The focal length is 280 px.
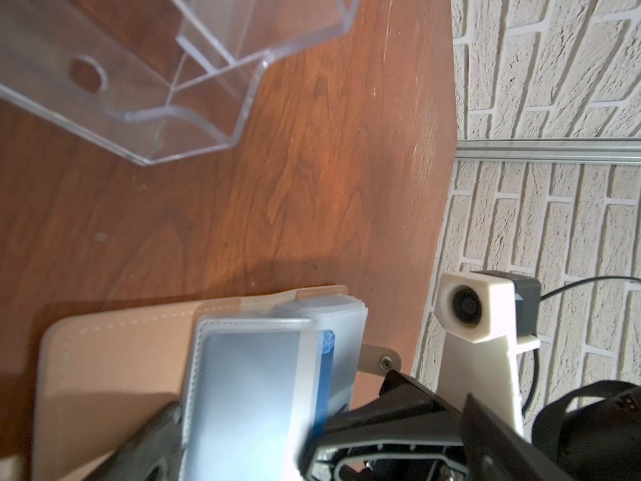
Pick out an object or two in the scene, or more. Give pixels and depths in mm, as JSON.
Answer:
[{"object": "tan leather card holder", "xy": [112, 360], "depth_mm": 76}, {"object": "thin blue plastic credit card", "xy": [325, 372], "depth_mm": 133}]

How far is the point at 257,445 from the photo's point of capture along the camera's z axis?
111 mm

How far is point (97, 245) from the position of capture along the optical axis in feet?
0.232

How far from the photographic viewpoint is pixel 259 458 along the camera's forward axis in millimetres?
112

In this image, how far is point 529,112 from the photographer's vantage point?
1.762 feet

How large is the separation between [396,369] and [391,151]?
6.71 inches

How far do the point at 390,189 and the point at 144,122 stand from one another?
0.224 m

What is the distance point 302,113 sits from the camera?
0.134 metres

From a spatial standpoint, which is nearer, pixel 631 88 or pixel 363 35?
pixel 363 35

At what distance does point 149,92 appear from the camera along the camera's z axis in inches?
3.00

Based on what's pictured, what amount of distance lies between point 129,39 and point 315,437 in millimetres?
154

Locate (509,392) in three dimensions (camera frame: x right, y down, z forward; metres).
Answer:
(0.098, 0.074, 0.142)

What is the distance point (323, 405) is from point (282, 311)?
50 millimetres

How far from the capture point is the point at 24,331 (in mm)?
61

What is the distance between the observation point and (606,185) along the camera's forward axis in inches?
21.53

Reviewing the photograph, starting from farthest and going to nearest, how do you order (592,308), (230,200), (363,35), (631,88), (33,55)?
1. (592,308)
2. (631,88)
3. (363,35)
4. (230,200)
5. (33,55)

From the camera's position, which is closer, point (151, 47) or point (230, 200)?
point (151, 47)

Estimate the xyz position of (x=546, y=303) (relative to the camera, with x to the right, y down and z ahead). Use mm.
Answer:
(452, 118, 551)
